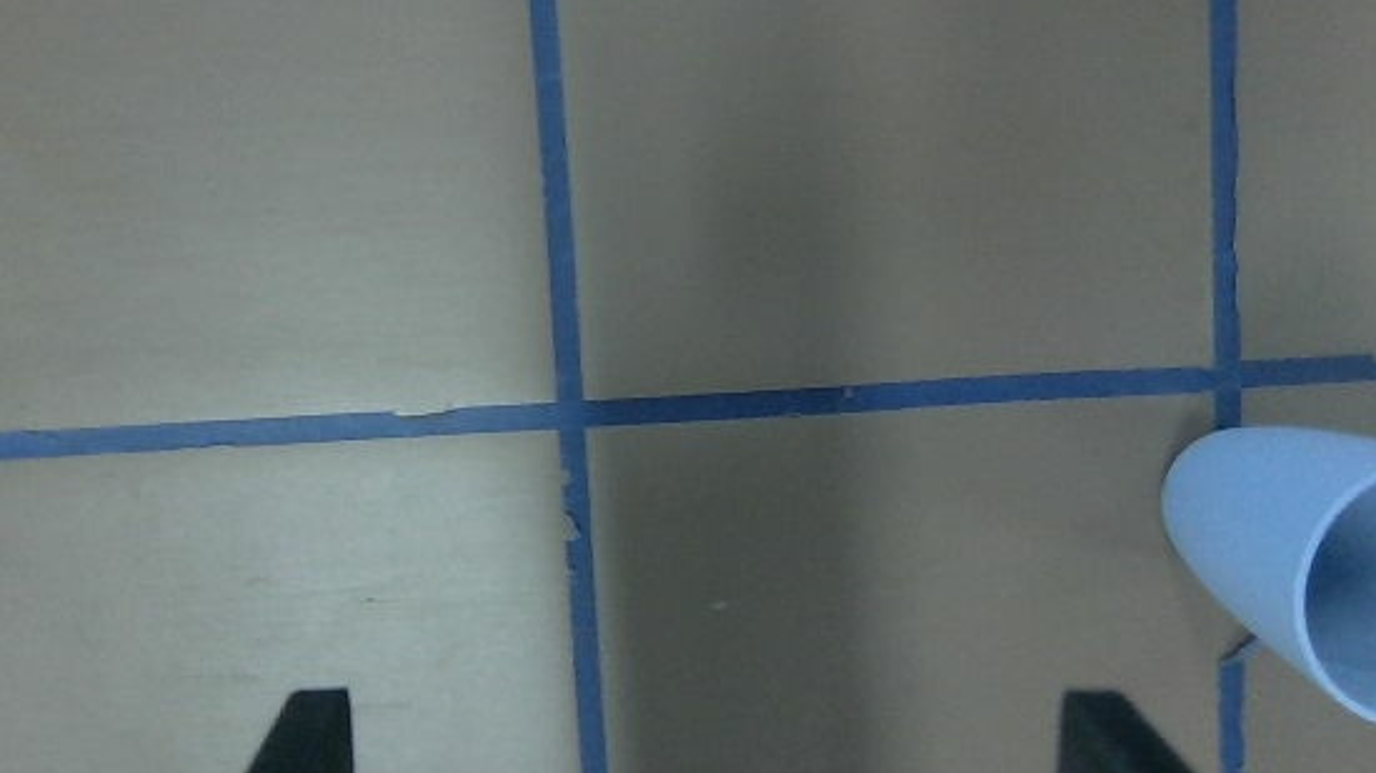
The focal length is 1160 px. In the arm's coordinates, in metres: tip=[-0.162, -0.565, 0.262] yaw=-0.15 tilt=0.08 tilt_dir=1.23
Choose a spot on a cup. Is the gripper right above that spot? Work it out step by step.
Cup: at (1282, 516)
Going straight down, the gripper lands at: (636, 436)
Offset right in the picture ≈ 0.187 m
Offset up in the picture ≈ -0.015 m
Picture right, in the arm's axes = (cos(yaw), sin(yaw)) = (cos(-0.15), sin(-0.15)) = (0.989, -0.149)
Picture up, in the arm's axes = (-sin(yaw), cos(yaw)) = (0.149, 0.989)
Move = offset right * picture right + offset up * picture up = 0.187 * (0.989, -0.149) + (-0.015) * (0.149, 0.989) = (0.183, -0.043) m
Target = tip + move = (-0.162, -0.565) + (0.183, -0.043) = (0.021, -0.608) m
Distance to move = sqrt(0.183^2 + (-0.043)^2) = 0.188 m
Lined up (within 0.02 m)? 0.188 >= 0.02, so no
